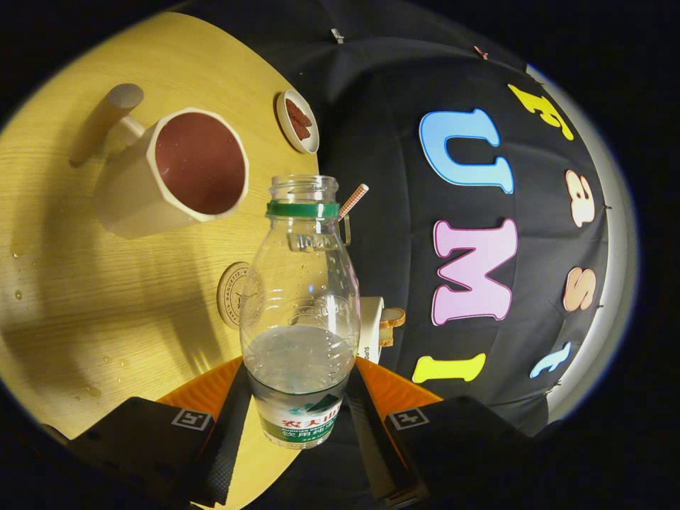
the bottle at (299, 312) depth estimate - 92 millimetres
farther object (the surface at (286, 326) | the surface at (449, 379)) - the surface at (449, 379)
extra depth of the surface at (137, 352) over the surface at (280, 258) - 20 millimetres
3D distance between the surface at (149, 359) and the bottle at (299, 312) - 149 millimetres
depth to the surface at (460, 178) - 577 millimetres
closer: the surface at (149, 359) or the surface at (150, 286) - the surface at (149, 359)
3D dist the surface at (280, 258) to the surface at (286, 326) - 33 millimetres
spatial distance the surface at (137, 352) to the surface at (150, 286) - 66 millimetres
